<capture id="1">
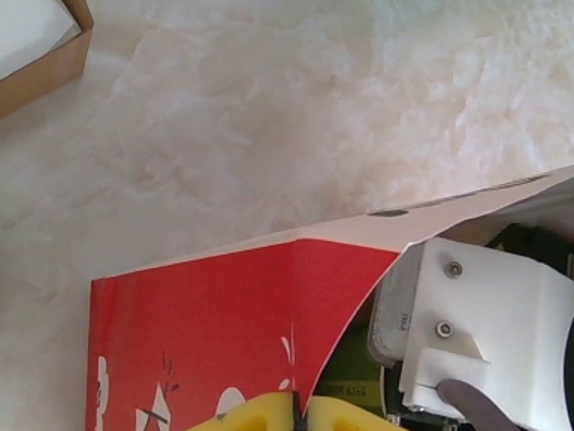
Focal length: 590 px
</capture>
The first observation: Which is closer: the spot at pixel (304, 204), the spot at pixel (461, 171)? The spot at pixel (304, 204)
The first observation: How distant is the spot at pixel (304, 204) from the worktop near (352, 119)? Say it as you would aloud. Eight centimetres
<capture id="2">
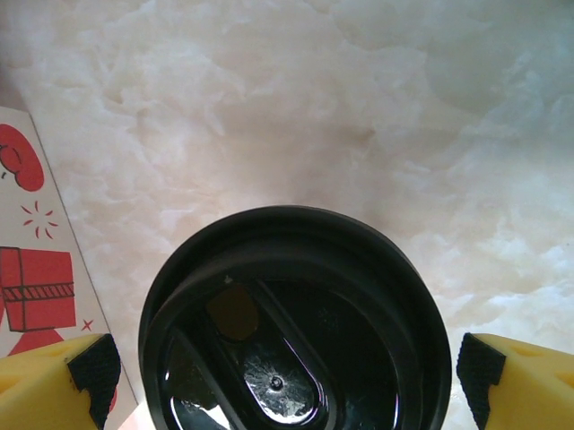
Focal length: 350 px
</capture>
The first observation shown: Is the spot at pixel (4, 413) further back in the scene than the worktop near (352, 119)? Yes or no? No
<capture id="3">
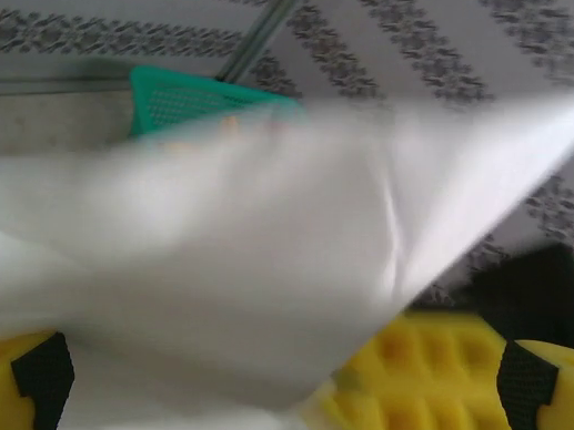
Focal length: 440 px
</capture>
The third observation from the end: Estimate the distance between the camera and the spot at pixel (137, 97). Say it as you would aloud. Thirty-six centimetres
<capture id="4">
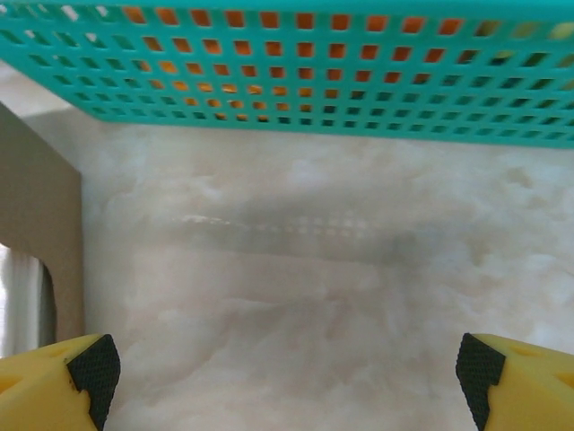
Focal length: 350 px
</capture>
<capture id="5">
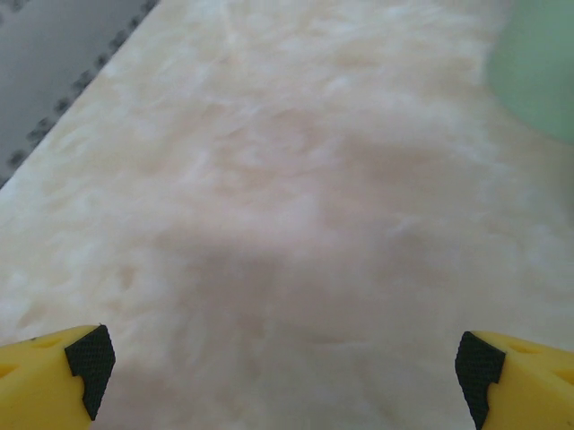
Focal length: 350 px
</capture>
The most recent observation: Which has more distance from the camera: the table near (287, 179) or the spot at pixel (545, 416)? The table near (287, 179)
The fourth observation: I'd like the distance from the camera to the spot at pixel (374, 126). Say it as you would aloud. Seventeen centimetres
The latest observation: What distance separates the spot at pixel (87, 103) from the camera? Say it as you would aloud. Twenty-four centimetres
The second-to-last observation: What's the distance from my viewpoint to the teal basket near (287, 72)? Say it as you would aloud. Thirteen centimetres
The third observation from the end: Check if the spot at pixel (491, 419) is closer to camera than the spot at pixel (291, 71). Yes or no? Yes
